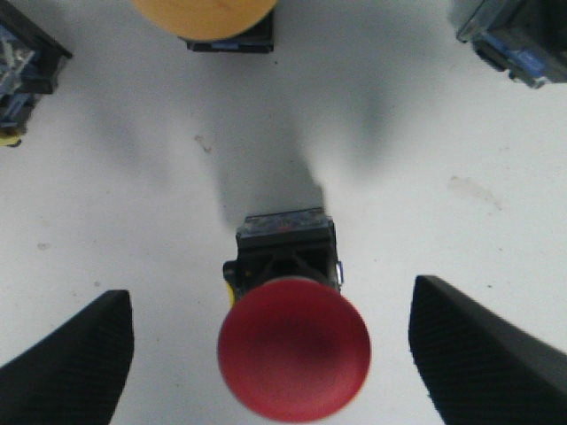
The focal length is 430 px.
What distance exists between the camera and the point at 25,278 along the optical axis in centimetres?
19.1

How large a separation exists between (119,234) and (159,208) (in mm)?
21

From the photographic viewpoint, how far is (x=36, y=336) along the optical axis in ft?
0.649

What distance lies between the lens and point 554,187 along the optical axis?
0.180 metres

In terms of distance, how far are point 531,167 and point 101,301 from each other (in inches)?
6.56

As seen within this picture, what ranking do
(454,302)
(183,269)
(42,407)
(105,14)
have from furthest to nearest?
(183,269), (105,14), (454,302), (42,407)

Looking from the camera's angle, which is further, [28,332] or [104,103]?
[28,332]

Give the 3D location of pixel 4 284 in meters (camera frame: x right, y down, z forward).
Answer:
(-0.122, 0.040, 0.191)

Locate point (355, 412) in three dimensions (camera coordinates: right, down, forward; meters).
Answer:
(0.034, 0.105, 0.209)

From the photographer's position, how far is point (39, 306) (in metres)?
0.194

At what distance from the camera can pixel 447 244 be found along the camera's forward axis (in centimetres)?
18.7

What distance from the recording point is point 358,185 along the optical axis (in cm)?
18.1

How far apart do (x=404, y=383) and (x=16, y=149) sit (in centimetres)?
19.9

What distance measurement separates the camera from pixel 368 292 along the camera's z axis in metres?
0.193

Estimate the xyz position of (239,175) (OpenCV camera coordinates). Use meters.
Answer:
(-0.018, -0.007, 0.180)

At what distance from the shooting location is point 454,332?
0.092m

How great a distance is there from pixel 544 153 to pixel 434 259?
6.1cm

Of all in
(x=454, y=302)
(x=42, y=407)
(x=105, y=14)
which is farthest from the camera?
(x=105, y=14)

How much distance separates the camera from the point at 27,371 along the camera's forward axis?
0.233ft

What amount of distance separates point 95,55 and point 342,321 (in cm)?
13.8

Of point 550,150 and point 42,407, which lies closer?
point 42,407
